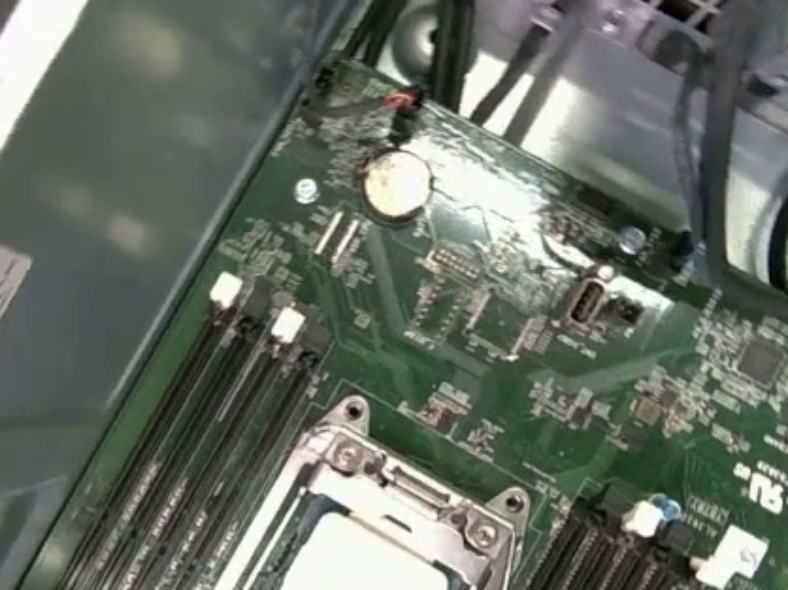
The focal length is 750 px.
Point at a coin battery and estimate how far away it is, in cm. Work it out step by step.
Position in the image: (396, 185)
Opposite edges: (384, 153), (410, 218)
Size in pixels = √((410 − 384)² + (218 − 153)²) = 70 px
Actual size ≈ 2.1 cm
Distance = focal length × actual size ÷ size in pixels = 750 × 2.1 ÷ 70 = 22.5 cm
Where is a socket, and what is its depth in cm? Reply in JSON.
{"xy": [266, 551], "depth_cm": 22.2}
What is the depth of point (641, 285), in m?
0.227
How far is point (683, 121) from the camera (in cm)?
22.6
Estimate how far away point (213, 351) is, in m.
0.229
